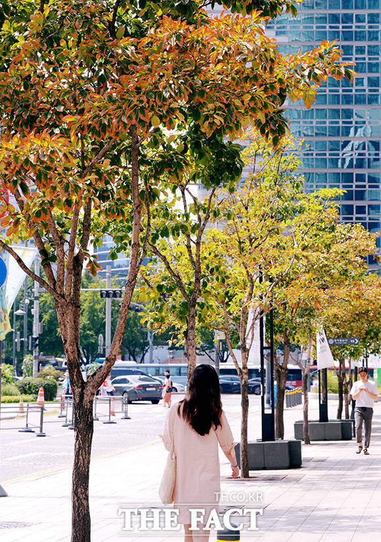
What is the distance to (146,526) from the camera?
31.6 feet

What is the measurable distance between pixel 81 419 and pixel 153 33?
3.33 meters

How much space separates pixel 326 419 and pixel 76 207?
18.3 metres

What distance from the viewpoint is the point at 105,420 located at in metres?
33.3

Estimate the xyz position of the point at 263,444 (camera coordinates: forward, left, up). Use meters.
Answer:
(15.93, -1.33, -3.17)

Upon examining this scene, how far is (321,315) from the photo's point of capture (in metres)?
20.3

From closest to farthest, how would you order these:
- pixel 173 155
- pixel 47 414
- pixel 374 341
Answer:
pixel 173 155
pixel 374 341
pixel 47 414

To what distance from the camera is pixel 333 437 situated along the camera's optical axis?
23.9m

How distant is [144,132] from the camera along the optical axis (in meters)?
7.49

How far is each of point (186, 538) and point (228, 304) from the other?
37.8ft

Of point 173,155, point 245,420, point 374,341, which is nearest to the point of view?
point 173,155

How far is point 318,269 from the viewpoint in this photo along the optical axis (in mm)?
18688

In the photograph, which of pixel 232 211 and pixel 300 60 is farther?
pixel 232 211

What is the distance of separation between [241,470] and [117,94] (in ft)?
29.4

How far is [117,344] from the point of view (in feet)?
24.2

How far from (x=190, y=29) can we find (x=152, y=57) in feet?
1.82

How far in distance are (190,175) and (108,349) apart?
62.4 metres

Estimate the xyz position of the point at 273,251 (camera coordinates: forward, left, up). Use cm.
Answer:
(1571, -150, 34)

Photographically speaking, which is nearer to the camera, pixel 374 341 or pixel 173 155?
pixel 173 155

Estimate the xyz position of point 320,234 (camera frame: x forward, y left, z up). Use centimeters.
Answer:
(2100, -314, 87)

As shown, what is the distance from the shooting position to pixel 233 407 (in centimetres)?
4525

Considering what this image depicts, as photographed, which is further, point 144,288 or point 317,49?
point 144,288

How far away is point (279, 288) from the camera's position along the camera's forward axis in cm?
1836
